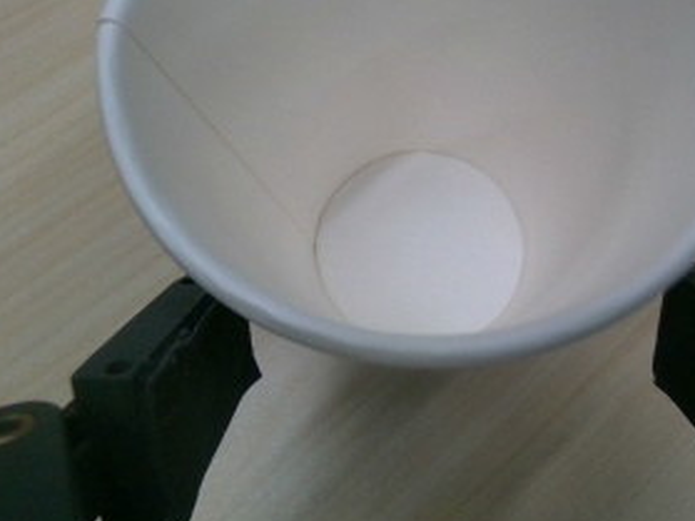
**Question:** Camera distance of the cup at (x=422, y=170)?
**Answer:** It's 6.3 inches away.

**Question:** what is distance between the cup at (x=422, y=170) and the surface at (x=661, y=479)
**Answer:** About 4.2 inches, straight-line.

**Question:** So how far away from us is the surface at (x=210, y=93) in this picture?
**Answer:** Depth: 4.0 inches.

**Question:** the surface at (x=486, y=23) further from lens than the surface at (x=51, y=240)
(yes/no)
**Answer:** No

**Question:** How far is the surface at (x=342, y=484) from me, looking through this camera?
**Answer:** About 5.6 inches from the camera.

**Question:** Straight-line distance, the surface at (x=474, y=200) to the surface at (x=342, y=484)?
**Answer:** 3.4 inches

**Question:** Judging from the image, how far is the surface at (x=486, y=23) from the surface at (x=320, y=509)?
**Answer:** Roughly 4.9 inches in a straight line.

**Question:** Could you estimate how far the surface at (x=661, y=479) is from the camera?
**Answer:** Depth: 5.2 inches.

